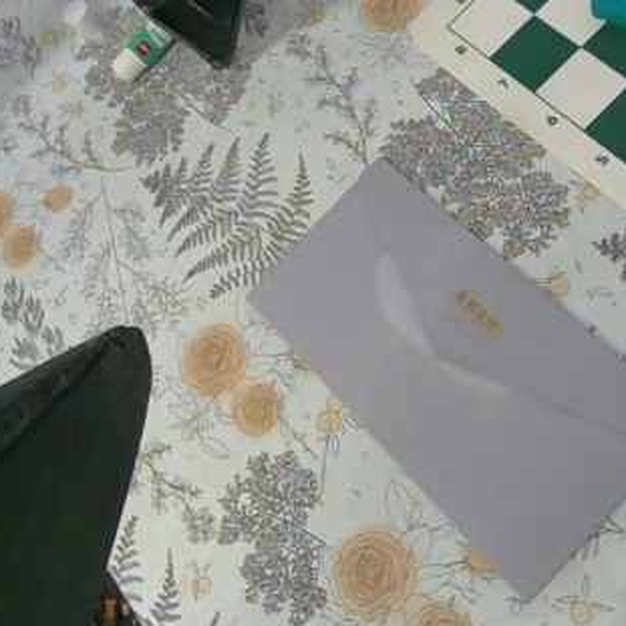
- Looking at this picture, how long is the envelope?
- 216 mm end to end.
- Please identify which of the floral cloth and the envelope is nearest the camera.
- Going with the envelope.
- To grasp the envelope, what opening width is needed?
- My estimate is 109 mm.
